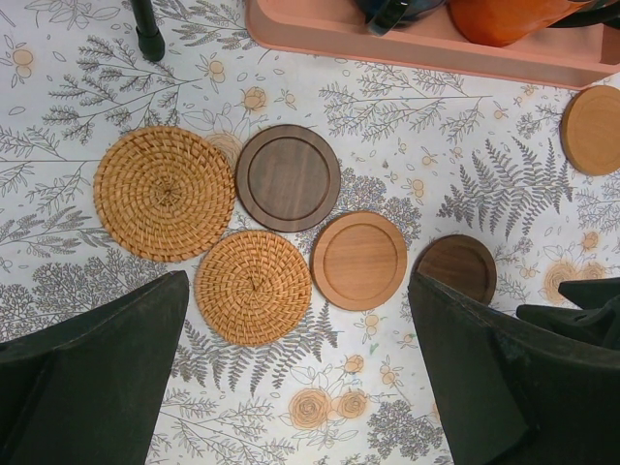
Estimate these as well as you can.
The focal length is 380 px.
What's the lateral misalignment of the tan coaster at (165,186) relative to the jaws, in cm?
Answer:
10.8 cm left, roughly.
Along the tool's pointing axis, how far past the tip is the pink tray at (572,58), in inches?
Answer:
10.9 in in the pointing direction.
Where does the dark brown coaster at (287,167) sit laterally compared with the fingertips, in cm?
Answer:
Looks like 1.2 cm left.
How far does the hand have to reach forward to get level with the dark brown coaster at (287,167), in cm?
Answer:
Still 16.6 cm.
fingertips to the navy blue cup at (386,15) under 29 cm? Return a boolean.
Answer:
True
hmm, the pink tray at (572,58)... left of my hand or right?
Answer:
Going by the photo, right.
